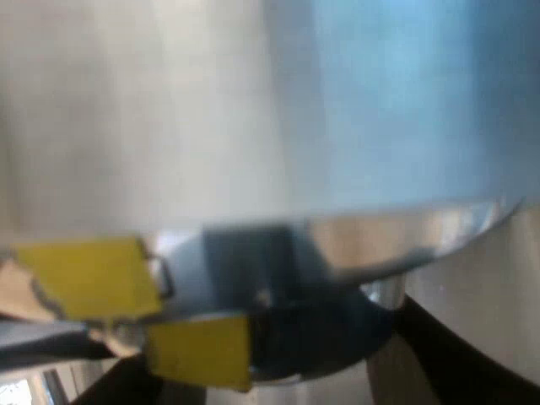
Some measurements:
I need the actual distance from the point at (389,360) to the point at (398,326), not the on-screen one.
1.2 cm
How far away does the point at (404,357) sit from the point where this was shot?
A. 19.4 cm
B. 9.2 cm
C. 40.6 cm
B
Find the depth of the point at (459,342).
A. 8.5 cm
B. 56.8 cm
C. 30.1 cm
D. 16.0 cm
A
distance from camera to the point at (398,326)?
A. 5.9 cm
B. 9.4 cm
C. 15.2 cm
B
